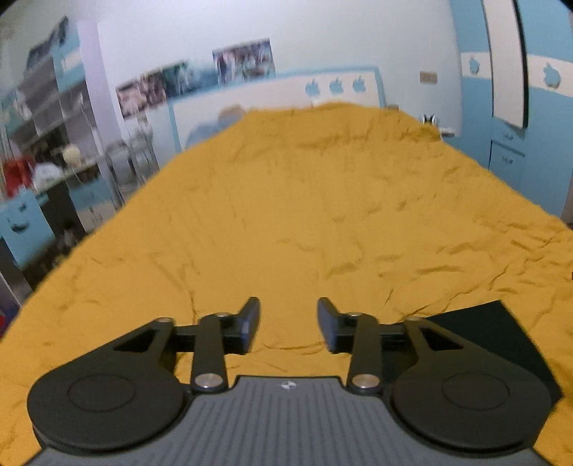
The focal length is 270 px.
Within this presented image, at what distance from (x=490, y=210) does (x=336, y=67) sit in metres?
1.56

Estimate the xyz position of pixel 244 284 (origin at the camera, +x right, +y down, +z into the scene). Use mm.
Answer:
(-79, 91, 496)

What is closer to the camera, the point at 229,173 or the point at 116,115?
the point at 229,173

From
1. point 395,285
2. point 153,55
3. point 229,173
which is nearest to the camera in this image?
point 395,285

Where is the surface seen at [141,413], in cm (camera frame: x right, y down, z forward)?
(-3.3, 4.1, 4.5)

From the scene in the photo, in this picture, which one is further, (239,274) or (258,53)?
(258,53)

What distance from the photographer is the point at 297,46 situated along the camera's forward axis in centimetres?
153.4

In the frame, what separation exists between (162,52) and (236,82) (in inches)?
25.75

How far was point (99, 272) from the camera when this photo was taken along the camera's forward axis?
0.55 m

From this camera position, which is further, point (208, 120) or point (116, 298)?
point (208, 120)

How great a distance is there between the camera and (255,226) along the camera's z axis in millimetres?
676

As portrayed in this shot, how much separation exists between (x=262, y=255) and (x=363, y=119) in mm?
1106

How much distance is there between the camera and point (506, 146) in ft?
4.23

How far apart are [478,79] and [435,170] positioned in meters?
1.40

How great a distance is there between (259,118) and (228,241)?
3.503 feet

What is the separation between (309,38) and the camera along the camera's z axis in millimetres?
1500

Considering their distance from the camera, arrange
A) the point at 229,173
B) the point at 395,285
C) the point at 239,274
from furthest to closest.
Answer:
the point at 229,173, the point at 239,274, the point at 395,285

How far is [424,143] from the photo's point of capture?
1098 mm

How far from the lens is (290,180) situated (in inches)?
35.69

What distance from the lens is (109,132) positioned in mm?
1625

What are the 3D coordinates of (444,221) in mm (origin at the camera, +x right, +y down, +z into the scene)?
(371, -36, 551)

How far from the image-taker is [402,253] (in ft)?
1.62

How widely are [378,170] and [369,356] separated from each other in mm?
889
